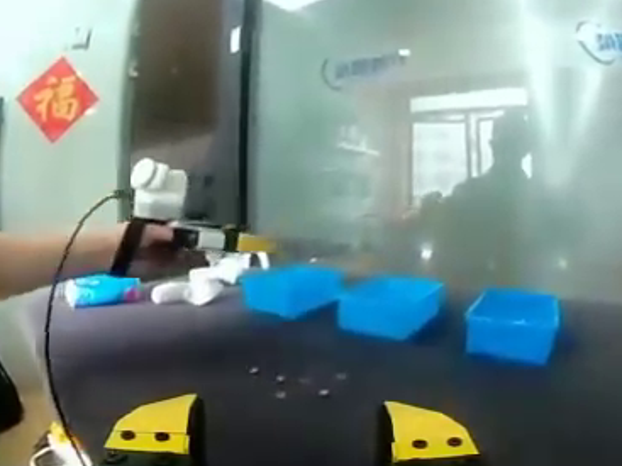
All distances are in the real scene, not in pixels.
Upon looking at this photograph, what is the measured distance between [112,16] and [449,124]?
1849 mm

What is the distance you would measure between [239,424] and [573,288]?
2.156ft

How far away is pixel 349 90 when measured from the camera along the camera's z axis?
0.849m

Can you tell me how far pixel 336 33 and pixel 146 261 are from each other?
76.9cm

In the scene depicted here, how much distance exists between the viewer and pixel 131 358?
370 mm

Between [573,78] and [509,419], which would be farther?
[573,78]

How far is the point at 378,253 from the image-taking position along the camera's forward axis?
33.16 inches

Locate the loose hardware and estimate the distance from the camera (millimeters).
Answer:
(280, 378), 349 millimeters

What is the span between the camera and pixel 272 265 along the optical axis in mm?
1064

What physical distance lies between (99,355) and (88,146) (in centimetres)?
155.4

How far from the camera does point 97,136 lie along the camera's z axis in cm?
154.8

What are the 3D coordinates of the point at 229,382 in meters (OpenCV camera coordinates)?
(-0.081, 0.151, 0.336)

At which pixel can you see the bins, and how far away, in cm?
(390, 305), 45.8 cm

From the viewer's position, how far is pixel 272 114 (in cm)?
101.9

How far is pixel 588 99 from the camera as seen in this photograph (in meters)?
0.511

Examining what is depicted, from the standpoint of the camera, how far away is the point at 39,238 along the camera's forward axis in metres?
0.336

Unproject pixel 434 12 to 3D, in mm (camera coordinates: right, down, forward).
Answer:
(290, -508, 684)

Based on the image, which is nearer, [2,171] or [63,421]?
[63,421]

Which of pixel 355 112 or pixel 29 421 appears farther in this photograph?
pixel 29 421
